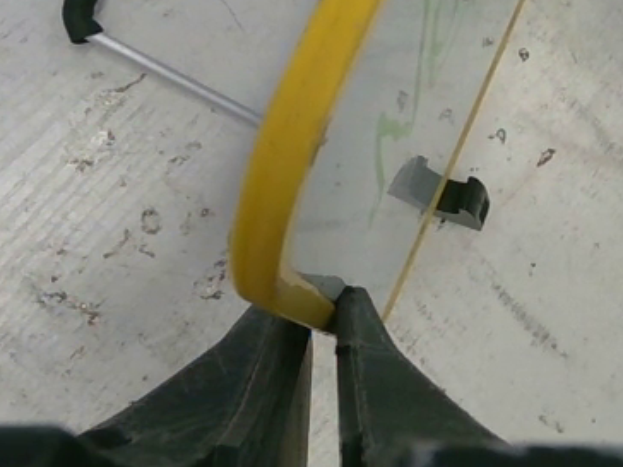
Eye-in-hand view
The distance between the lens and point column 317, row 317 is 12 centimeters.
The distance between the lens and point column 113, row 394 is 27 centimeters.
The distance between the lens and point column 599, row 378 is 32 centimeters.
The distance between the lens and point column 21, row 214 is 26 centimeters.
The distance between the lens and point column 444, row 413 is 9 centimeters.
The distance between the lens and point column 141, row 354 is 27 centimeters.
